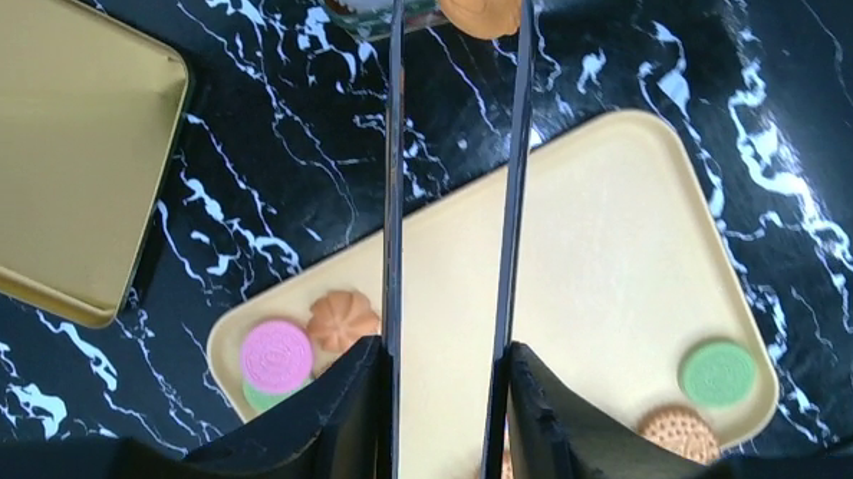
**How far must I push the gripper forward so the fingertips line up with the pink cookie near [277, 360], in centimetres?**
Around 9.9 cm

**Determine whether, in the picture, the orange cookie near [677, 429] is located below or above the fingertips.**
Below

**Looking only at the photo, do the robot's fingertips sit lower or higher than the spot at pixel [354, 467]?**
Higher

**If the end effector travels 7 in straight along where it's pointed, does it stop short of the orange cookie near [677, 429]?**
No

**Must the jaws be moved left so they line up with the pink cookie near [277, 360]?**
Yes

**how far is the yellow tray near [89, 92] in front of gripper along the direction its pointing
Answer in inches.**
Around 7.9 in

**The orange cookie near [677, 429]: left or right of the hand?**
Right

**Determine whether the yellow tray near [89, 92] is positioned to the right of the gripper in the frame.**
No

